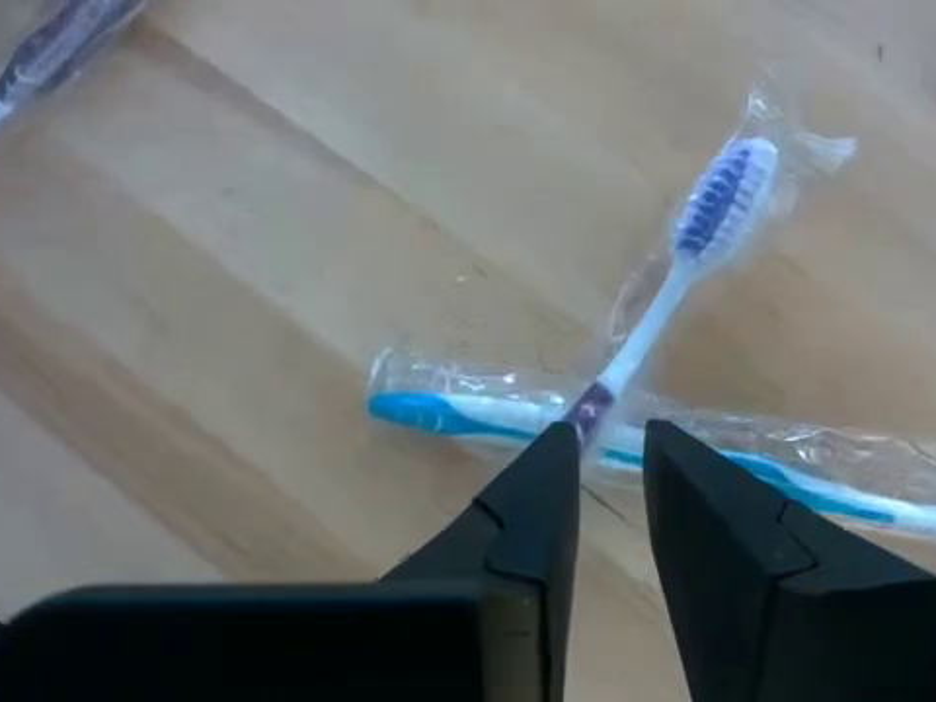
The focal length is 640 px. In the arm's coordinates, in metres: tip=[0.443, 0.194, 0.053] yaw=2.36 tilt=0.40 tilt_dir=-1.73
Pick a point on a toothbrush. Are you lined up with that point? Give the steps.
Toothbrush: at (55, 49)
Where the gripper would land: (655, 407)
Error right in the image ≈ -0.184 m
Error up in the image ≈ 0.105 m
Image right, in the arm's axes = (cos(yaw), sin(yaw)) = (cos(2.36), sin(2.36)) = (-0.710, 0.704)
Image up, in the arm's axes = (-sin(yaw), cos(yaw)) = (-0.704, -0.710)
Move = error right * image right + error up * image up = -0.184 * (-0.710, 0.704) + 0.105 * (-0.704, -0.710) = (0.057, -0.204) m
Target = tip + move = (0.443, 0.194) + (0.057, -0.204) = (0.500, -0.010) m
Distance to move = sqrt(0.057^2 + (-0.204)^2) = 0.212 m
Lined up (within 0.02 m)? 0.212 >= 0.02, so no
